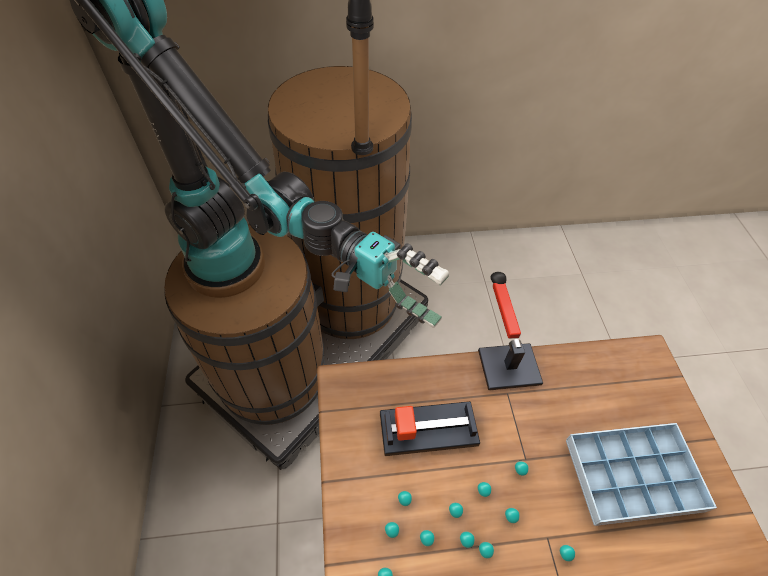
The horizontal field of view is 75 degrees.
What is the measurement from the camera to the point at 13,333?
1.05 metres

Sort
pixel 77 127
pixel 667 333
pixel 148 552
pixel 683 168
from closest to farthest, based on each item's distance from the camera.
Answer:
pixel 77 127
pixel 148 552
pixel 667 333
pixel 683 168

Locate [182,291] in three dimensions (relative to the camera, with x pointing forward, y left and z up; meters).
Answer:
(1.248, 0.504, -0.009)

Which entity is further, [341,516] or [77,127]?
[77,127]

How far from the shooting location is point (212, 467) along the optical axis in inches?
67.57

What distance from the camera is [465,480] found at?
0.95m

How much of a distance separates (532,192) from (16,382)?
1958 millimetres

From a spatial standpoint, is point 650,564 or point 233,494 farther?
point 233,494

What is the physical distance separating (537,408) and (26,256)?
117.1 cm

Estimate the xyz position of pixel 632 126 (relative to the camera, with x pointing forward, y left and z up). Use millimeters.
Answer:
(1988, -991, 644)

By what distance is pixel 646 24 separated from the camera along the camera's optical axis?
1651 mm

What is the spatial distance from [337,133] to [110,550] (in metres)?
1.29

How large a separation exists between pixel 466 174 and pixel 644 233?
988 mm

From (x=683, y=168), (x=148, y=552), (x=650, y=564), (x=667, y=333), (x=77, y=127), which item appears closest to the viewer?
(x=650, y=564)

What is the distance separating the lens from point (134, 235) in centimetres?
172.1

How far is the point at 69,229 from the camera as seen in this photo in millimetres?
1308

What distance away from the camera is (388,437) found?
95.2 cm

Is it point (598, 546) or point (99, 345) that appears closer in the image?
point (598, 546)

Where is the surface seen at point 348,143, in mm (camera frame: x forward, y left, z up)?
(1165, 83, 338)

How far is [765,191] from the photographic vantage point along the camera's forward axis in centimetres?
239.7

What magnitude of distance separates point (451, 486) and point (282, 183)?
64.4 centimetres

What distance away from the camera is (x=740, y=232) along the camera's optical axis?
242.6 cm

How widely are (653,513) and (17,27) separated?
5.561 ft
